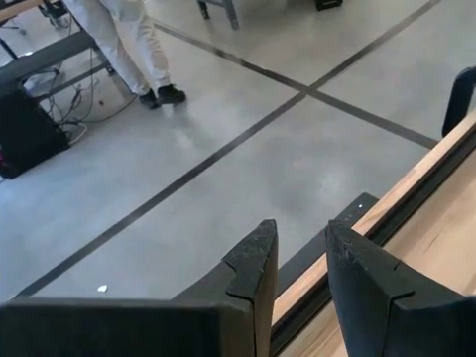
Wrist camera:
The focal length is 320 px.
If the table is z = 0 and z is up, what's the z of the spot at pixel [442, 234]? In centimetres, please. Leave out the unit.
0.0

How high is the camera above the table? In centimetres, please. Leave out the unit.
35.4

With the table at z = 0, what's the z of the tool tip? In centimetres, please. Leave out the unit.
26.0

